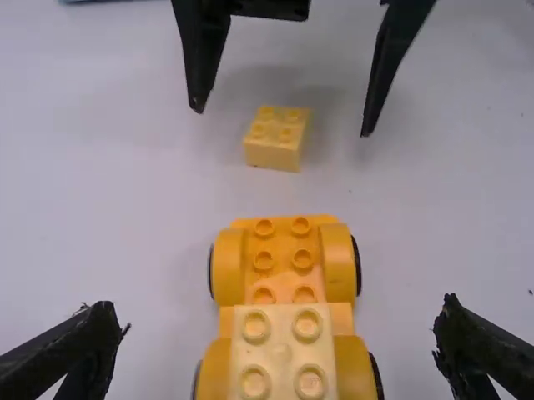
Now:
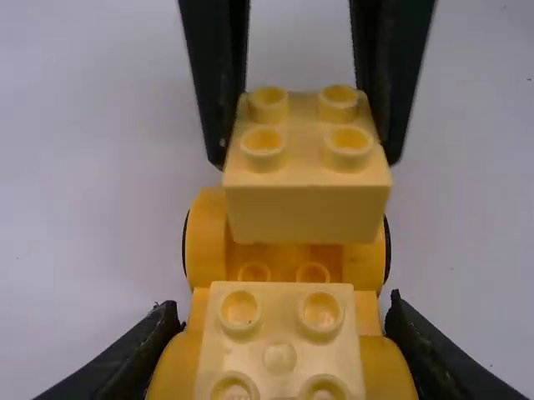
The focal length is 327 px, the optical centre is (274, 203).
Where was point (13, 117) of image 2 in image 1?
[63, 168]
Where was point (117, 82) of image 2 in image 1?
[143, 132]
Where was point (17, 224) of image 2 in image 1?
[81, 262]
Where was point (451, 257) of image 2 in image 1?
[421, 276]
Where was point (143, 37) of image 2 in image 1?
[160, 85]
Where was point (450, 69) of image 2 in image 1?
[427, 106]
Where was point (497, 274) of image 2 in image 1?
[456, 289]
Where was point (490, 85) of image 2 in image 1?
[459, 120]
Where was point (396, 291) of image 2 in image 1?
moved
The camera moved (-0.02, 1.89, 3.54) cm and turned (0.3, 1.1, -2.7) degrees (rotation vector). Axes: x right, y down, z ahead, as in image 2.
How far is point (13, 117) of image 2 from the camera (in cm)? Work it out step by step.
Same point in image 1: (63, 168)
Lens distortion: small
Without the rotation = (63, 168) rotated by (-0.3, -1.1, 2.7) degrees = (56, 159)
Shift in x = 56 − 13 = 43 px
Pixels from centre = 56 − 274 = -218 px
Depth = (focal length × move right − pixels from centre × move ahead) / shift = (327 × (-0.02) − (-218) × 3.54) / 43 = (-6.54 − (-771.72)) / 43 = 765.18 / 43 = 17.8 cm
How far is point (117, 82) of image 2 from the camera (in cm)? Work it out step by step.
Same point in image 1: (143, 132)
Lens distortion: small
Without the rotation = (143, 132) rotated by (-0.3, -1.1, 2.7) degrees = (139, 127)
Shift in y = 127 − 82 = 45 px
Pixels from centre = 127 − 203 = -76 px
Depth = (focal length × move down − pixels from centre × move ahead) / shift = (327 × 1.89 − (-76) × 3.54) / 45 = (618.03 − (-269.04)) / 45 = 887.07 / 45 = 19.7 cm
